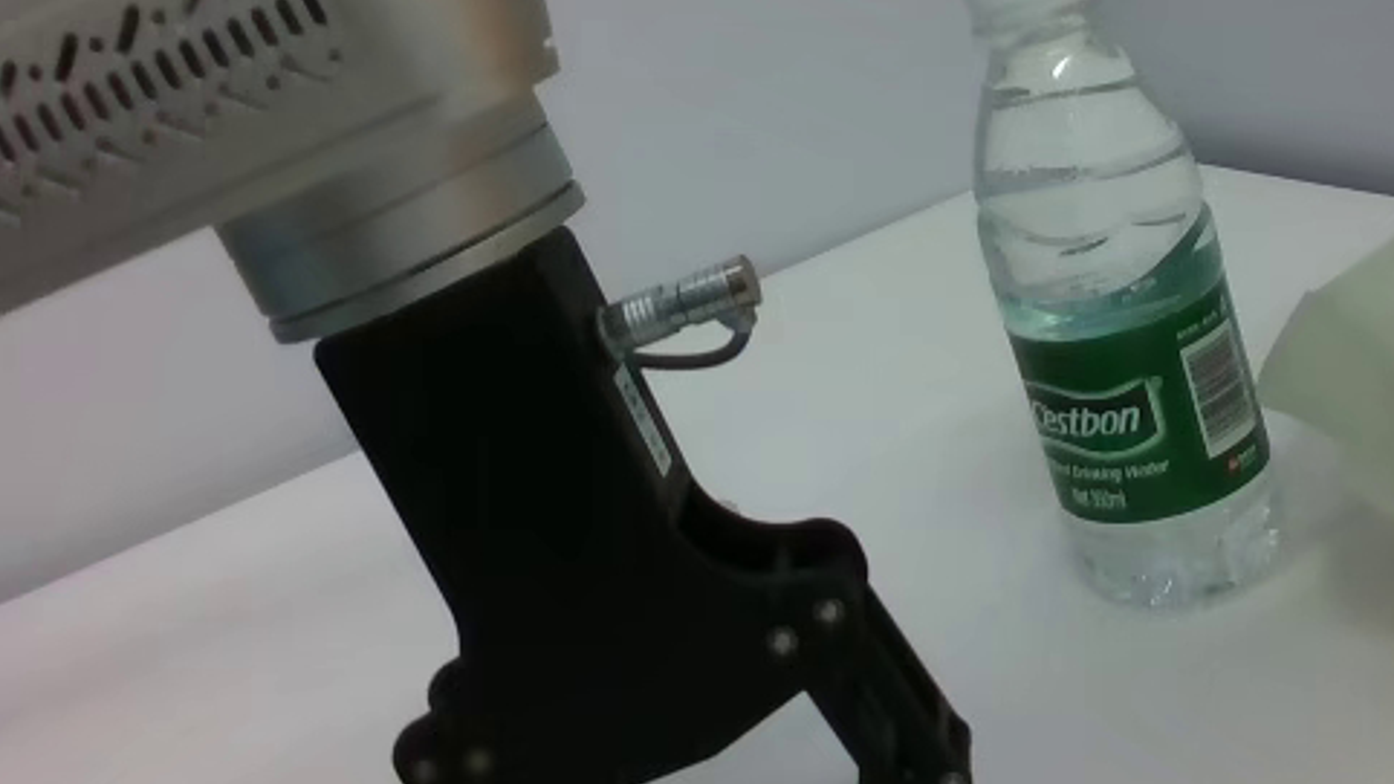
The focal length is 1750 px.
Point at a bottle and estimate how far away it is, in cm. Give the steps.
Position in the image: (1117, 302)
Endpoints: (995, 301), (1215, 238)
Apparent size = sqrt((1215 - 995)^2 + (301 - 238)^2) = 229 px
Actual size: about 5.8 cm
Distance = focal length * actual size / apparent size = 1750 * 5.8 / 229 = 44.3 cm
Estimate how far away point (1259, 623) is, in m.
0.446
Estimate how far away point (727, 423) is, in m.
0.695
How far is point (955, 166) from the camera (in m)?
0.910
